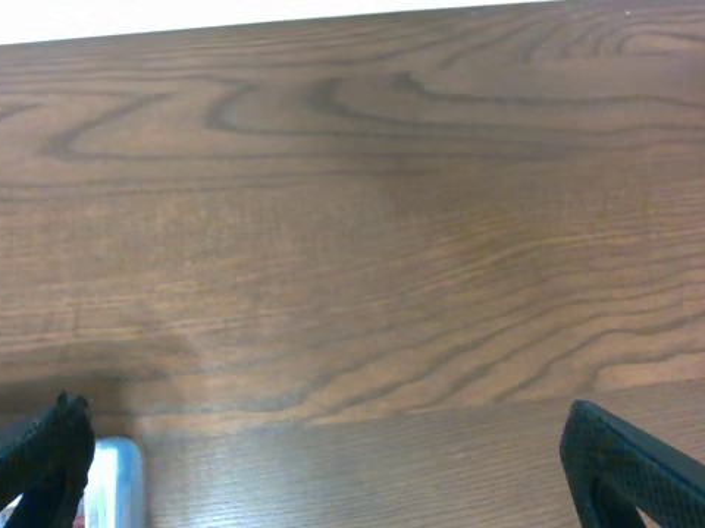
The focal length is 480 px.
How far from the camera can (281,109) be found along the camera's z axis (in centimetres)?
40.8

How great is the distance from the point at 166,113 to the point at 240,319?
190mm

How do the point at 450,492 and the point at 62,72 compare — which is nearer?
the point at 450,492

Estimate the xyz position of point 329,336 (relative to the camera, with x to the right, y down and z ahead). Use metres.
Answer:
(-0.018, 0.056, 0.368)

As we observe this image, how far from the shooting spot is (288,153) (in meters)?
0.400

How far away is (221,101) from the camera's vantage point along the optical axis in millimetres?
406

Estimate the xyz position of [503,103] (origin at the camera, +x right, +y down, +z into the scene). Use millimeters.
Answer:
(132, -142, 426)

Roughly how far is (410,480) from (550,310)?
170mm

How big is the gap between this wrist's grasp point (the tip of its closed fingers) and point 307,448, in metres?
0.275

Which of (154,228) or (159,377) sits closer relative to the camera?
(159,377)

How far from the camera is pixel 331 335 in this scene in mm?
369

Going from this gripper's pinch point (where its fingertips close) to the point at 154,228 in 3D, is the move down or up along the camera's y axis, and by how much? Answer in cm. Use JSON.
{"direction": "up", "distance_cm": 6.4}

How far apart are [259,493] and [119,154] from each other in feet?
0.958

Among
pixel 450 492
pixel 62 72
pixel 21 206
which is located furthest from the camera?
pixel 62 72

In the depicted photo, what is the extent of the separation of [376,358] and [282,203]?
0.146 m

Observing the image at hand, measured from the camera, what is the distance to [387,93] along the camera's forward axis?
42.0cm

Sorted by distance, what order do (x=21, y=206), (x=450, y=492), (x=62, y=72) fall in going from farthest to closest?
(x=62, y=72) > (x=21, y=206) > (x=450, y=492)

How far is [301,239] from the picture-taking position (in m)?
0.384

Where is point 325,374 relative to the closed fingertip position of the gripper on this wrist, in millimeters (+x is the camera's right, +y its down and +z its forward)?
(-15, 50, 267)

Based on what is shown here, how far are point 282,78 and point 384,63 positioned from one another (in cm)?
9.1

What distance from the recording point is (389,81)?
423 millimetres

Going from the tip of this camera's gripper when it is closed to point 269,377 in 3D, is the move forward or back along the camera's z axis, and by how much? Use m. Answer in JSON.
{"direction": "forward", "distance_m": 0.264}

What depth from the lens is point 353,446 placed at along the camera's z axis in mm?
352

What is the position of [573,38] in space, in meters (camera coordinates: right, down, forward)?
(0.203, -0.208, 0.446)

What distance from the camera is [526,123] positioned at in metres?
0.423

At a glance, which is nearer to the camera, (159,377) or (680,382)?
(159,377)

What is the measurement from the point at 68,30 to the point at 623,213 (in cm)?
50.3
